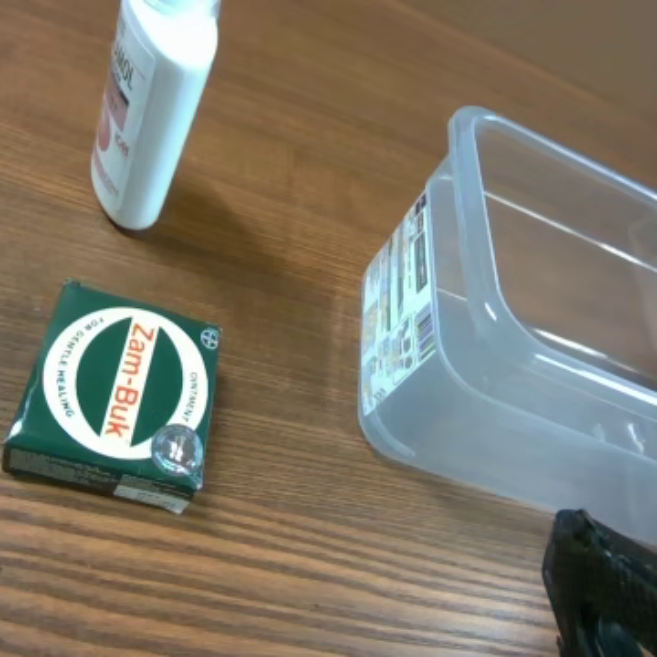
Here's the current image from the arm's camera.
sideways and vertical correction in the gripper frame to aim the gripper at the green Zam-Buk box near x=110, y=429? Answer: Left: 48 millimeters, then down: 39 millimeters
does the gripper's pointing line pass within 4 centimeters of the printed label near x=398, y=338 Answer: No
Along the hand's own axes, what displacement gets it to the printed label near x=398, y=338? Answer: Right: 54 millimeters, then down: 35 millimeters, then forward: 140 millimeters
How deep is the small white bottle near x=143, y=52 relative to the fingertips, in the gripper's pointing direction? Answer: 152 millimeters
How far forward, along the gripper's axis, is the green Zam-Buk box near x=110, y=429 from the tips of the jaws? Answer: 84 millimeters
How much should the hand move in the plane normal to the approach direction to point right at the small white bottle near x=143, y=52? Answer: Left: 41 millimeters, then up: 68 millimeters
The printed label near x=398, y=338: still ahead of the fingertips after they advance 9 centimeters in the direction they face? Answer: Yes
